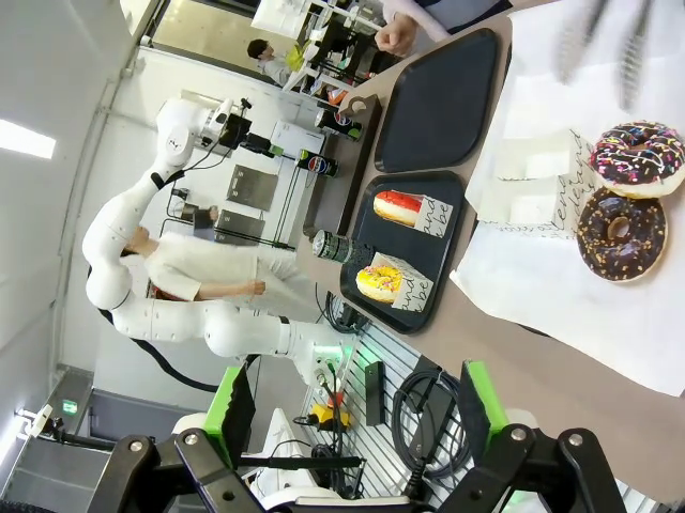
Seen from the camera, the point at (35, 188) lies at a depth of 2788 millimeters.
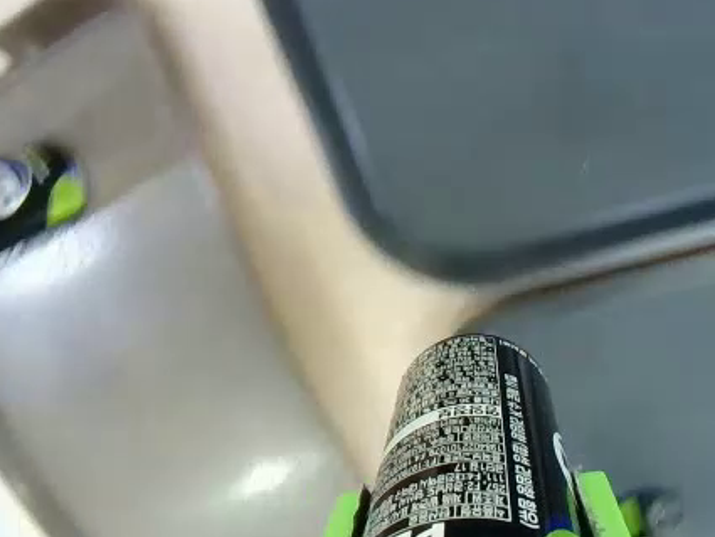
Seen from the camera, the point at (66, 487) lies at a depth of 410 millimeters.
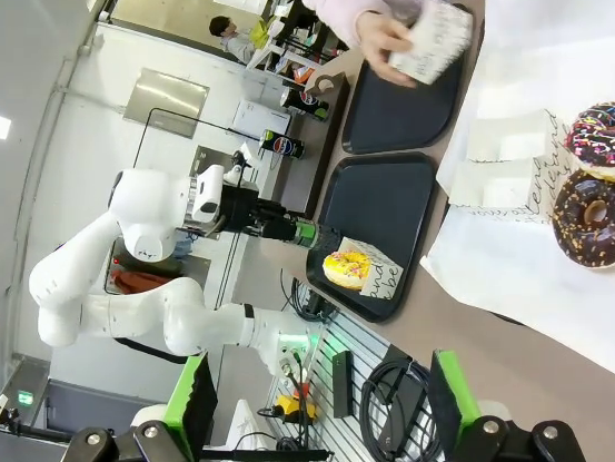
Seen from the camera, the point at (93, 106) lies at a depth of 3967 millimeters.
